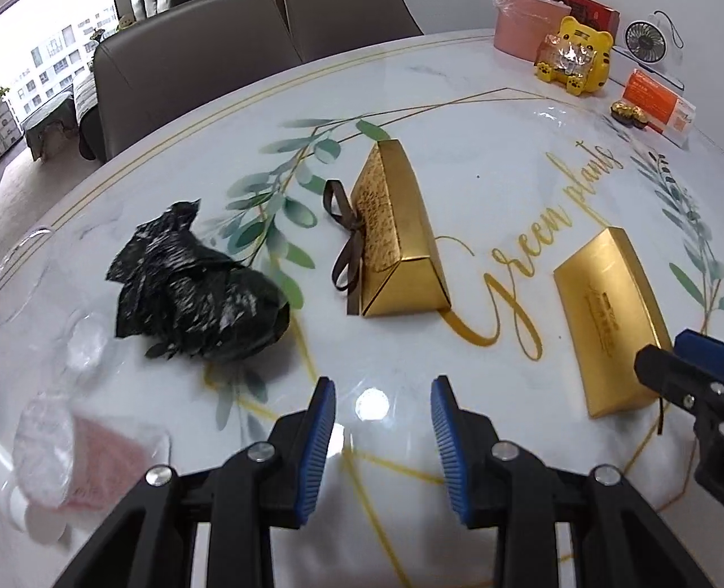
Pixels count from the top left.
Checking: how far is the crumpled black plastic bag @ (193, 285) from my camera right now, in centimetres?
roughly 14.4 centimetres
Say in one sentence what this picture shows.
A gripper reaches over a white table with a leaf pattern, on which gold boxes, a black plastic bag and other small items are placed.
What's the as-the-crow-flies distance from the point @ (357, 241) to the pink container @ (527, 25), in centimetres?
roughly 55.5 centimetres
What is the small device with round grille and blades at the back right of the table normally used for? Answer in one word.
Cooling
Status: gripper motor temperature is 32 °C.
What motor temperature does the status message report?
32 °C
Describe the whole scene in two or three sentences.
A white table decorated with green leaves and gold lettering holds two gold boxes, a crumpled black plastic bag and a clear bag with something pink in it. Toward the back right are a yellow animal-shaped item, a pink container, a small fan and an orange and white box. Dark gripper fingers reach in from the bottom, and dark chairs and a window are visible behind the table.
